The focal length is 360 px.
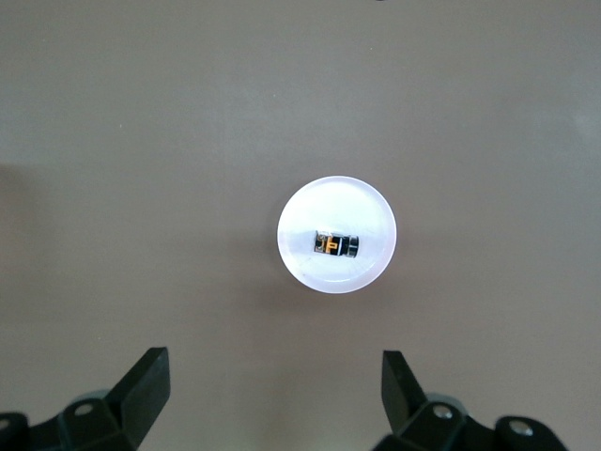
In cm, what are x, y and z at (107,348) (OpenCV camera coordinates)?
(-32.7, 20.3, 60.3)

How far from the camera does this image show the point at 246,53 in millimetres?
541

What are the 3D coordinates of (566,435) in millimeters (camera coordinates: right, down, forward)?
(460, 364, 630)

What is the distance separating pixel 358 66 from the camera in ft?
1.791

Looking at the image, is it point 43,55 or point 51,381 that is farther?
point 51,381

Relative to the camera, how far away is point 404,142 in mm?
563

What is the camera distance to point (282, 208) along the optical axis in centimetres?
57.6

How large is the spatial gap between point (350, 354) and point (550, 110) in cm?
50.1

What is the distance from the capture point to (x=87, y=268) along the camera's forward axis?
584 mm

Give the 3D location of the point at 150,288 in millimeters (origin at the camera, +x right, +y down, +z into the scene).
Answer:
(-248, 101, 590)

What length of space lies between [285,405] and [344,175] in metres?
0.402

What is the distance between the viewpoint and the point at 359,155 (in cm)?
56.5

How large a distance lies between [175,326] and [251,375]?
152mm

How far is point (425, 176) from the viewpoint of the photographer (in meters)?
0.571

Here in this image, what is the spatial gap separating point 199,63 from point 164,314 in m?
0.400

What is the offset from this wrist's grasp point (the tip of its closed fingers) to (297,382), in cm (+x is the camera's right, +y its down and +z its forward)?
(0.1, 20.5, 45.1)

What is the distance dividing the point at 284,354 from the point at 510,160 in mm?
482

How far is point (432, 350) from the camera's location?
2.001 feet

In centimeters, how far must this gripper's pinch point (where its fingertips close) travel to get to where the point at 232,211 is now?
43.2

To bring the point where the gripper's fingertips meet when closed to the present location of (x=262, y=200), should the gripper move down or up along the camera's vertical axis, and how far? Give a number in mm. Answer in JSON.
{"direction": "up", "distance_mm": 101}

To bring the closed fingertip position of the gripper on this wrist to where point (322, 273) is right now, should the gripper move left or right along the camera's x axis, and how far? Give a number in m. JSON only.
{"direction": "right", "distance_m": 0.043}

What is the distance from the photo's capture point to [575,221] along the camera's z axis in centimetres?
58.2

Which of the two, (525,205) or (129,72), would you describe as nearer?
(129,72)

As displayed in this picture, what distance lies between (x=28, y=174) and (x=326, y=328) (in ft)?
1.745

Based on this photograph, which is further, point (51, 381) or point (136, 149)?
point (51, 381)
